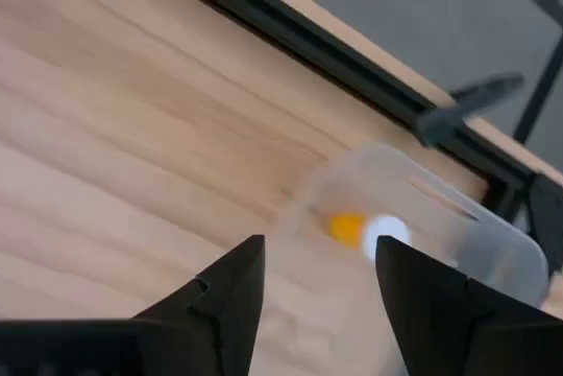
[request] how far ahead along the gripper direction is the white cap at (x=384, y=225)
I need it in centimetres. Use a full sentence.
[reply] The forward distance from the fingertips along the approach axis to the white cap at (x=384, y=225) is 7.0 cm.
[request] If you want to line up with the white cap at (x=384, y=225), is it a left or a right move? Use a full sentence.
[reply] To grasp the white cap at (x=384, y=225), the jaws have to slide right.
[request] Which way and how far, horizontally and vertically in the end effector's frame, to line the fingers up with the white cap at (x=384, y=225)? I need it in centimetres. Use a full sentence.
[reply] The in-plane displacement from the gripper axis to the white cap at (x=384, y=225) amounts to 3.8 cm right and 2.7 cm down.
